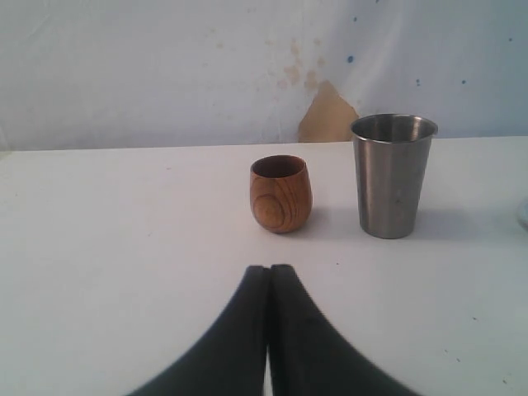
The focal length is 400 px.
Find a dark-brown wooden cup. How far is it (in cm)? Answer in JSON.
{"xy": [280, 193], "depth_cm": 44.3}
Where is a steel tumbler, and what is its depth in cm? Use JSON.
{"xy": [393, 175], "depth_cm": 40.8}
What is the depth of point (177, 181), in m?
0.637
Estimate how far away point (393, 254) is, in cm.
43.6
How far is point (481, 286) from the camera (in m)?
0.384
